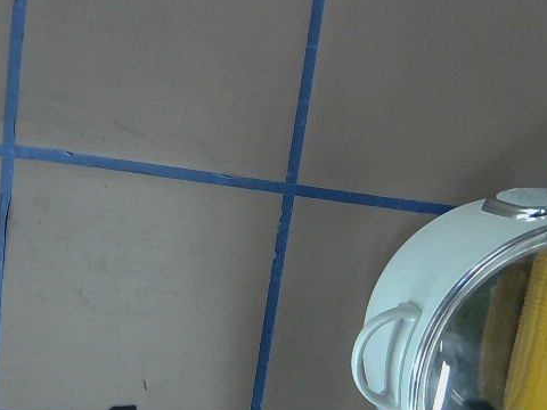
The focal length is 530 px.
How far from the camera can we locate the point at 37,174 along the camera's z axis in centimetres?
44.2

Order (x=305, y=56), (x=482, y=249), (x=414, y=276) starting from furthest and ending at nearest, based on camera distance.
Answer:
(x=305, y=56) > (x=414, y=276) > (x=482, y=249)

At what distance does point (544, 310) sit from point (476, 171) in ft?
0.438

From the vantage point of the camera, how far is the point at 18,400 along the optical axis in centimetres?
46.3

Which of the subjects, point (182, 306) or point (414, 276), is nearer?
point (414, 276)

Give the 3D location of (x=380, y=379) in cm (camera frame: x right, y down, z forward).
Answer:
(7.9, 12.9, 38.8)

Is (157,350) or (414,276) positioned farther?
(157,350)

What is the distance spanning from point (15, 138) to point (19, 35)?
8.3cm

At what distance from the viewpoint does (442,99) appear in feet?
1.525

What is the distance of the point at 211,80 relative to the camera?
1.463ft

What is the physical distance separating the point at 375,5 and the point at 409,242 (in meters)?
0.201

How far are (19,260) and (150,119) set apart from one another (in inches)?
6.60

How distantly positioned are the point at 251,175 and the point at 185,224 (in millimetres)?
72

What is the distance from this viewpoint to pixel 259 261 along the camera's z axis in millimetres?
467

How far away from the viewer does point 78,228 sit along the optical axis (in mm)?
450

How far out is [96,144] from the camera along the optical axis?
444mm

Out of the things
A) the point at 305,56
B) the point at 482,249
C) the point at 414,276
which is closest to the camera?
the point at 482,249

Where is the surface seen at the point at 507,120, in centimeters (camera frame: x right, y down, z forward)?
(20.5, -7.4, 47.1)

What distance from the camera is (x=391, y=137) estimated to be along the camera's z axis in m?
0.464

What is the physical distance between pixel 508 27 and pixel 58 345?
0.481m

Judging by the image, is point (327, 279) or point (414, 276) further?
point (327, 279)

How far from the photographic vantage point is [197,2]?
1.437 feet

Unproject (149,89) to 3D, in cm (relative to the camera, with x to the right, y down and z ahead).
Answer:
(-10.4, -9.7, 44.2)
